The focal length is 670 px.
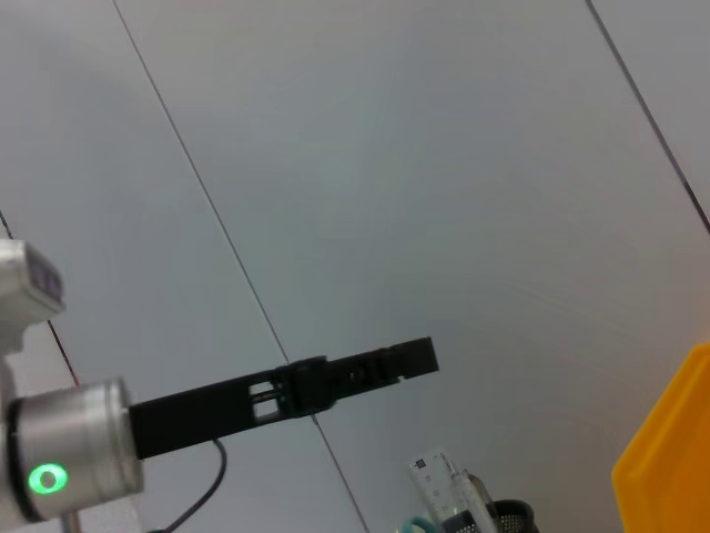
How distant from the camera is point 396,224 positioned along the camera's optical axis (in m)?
0.557

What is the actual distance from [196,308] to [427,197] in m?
0.321

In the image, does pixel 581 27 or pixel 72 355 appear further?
pixel 72 355

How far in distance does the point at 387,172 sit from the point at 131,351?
44.8 cm

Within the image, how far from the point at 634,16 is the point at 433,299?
0.824ft

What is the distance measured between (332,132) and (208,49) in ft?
0.533

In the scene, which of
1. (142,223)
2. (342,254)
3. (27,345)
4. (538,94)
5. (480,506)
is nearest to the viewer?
(480,506)

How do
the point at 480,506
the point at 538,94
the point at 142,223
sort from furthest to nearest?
the point at 142,223 → the point at 538,94 → the point at 480,506

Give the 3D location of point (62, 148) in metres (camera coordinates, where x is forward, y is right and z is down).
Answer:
(0.810, -0.357, -0.143)

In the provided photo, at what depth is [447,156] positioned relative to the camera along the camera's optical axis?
51.7 cm

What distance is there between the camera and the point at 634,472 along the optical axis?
31.4cm

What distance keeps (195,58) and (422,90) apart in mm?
252

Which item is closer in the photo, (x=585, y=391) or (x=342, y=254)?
(x=585, y=391)

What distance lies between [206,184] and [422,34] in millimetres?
280

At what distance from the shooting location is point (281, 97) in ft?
1.959

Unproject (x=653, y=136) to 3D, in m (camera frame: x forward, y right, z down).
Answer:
(0.433, 0.186, -0.084)

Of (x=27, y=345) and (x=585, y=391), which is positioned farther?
(x=27, y=345)

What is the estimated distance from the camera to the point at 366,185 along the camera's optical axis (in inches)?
22.27

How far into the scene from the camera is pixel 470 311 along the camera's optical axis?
1.762ft

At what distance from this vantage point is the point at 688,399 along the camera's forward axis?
0.379 m

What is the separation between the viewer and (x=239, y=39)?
612 millimetres

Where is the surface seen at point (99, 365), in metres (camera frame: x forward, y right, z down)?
(0.876, -0.340, 0.127)

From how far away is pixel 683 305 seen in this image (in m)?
0.446
